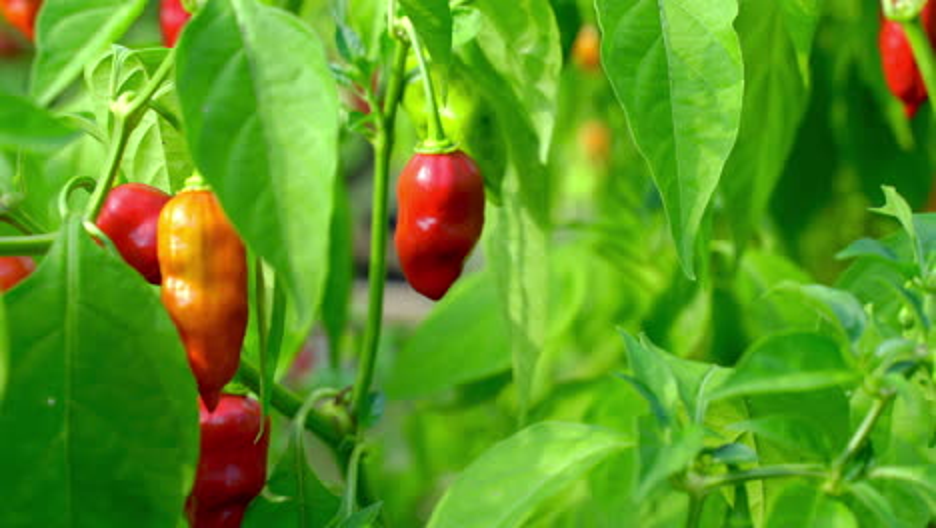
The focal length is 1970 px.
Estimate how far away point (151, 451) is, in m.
0.504
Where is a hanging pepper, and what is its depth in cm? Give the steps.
Location: (205, 285)
Endpoints: (189, 179), (213, 409)
Apparent size = √((213 - 189)² + (409 - 179)²) = 231 px
Actual size ≈ 6.3 cm
Depth = focal length · actual size / apparent size = 1970 · 6.3 / 231 = 53.7 cm
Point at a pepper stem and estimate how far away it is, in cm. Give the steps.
Location: (429, 87)
Endpoints: (407, 19), (439, 153)
Apparent size = √((439 - 407)² + (153 - 19)²) = 138 px
Actual size ≈ 4.4 cm
Depth = focal length · actual size / apparent size = 1970 · 4.4 / 138 = 62.8 cm
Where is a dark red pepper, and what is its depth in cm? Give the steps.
Location: (439, 219)
Endpoints: (429, 297), (447, 153)
Apparent size = √((447 - 429)² + (297 - 153)²) = 145 px
Actual size ≈ 4.6 cm
Depth = focal length · actual size / apparent size = 1970 · 4.6 / 145 = 62.5 cm
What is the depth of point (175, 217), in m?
0.532
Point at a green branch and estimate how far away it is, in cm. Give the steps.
Location: (379, 233)
Endpoints: (359, 421), (399, 41)
Apparent size = √((399 - 359)² + (421 - 41)²) = 382 px
Actual size ≈ 12.2 cm
Depth = focal length · actual size / apparent size = 1970 · 12.2 / 382 = 62.9 cm
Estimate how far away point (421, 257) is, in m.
0.626
